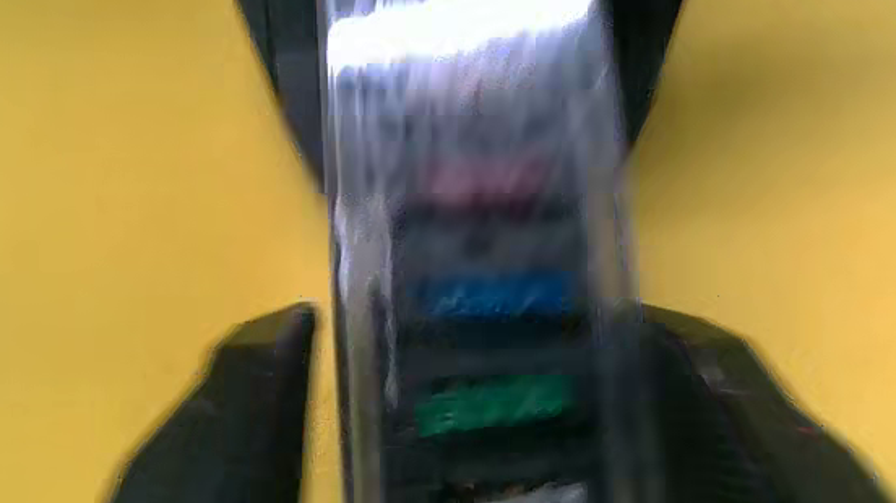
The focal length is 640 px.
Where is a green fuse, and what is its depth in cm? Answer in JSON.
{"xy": [523, 399], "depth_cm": 9.4}
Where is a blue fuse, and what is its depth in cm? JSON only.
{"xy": [538, 294], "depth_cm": 9.6}
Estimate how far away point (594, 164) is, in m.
0.10
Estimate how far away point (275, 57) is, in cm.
11.5
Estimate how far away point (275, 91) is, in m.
0.12
